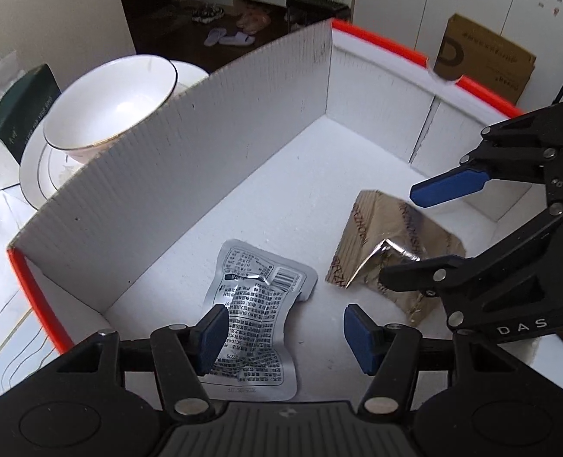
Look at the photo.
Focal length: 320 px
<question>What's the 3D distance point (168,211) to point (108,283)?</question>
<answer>About 65 millimetres.</answer>
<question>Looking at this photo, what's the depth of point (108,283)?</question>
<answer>Point (108,283) sits about 196 millimetres away.</answer>
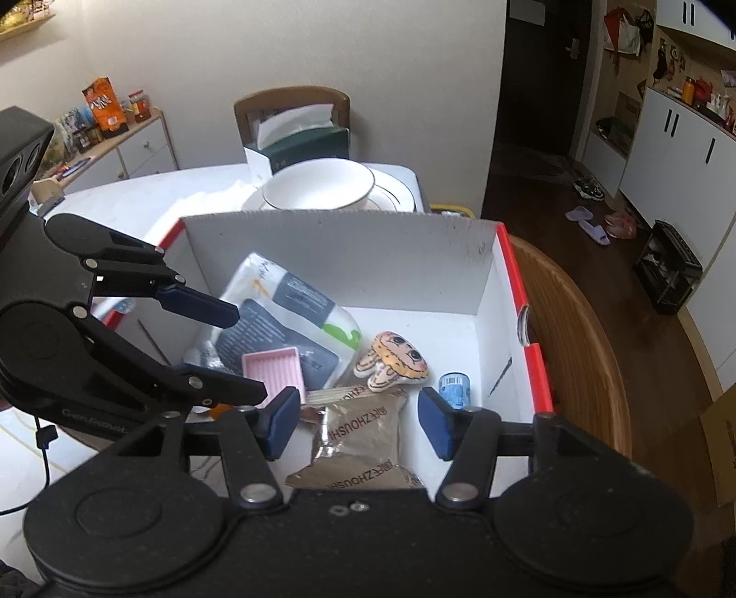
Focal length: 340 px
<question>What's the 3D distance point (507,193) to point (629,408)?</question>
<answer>About 1481 millimetres.</answer>
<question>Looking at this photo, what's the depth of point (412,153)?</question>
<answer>Point (412,153) sits about 1147 millimetres away.</answer>
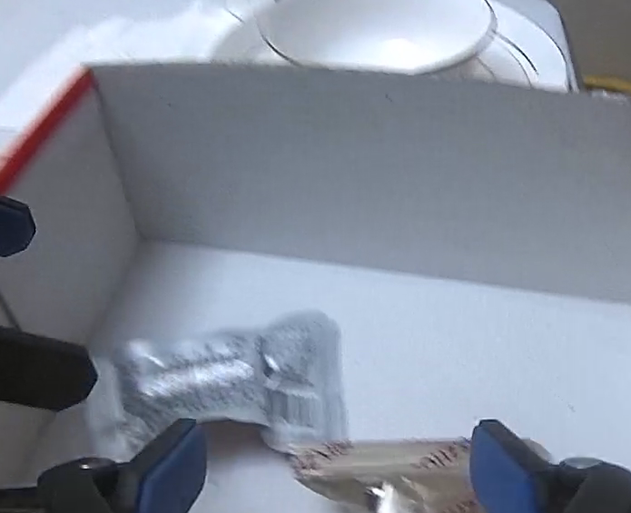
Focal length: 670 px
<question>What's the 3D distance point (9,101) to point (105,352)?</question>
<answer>About 277 millimetres.</answer>
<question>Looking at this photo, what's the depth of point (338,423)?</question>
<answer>Point (338,423) sits about 264 millimetres away.</answer>
